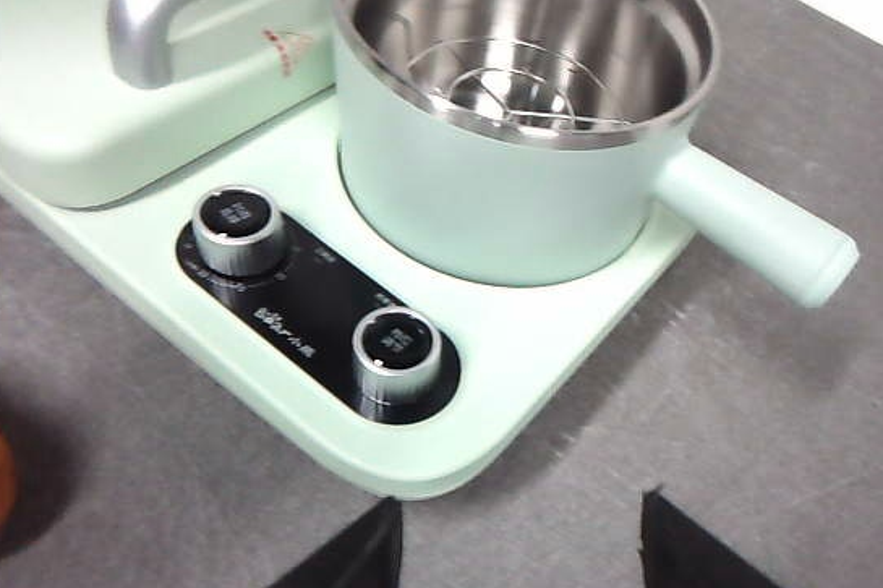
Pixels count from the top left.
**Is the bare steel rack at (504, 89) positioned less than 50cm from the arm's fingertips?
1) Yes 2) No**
1

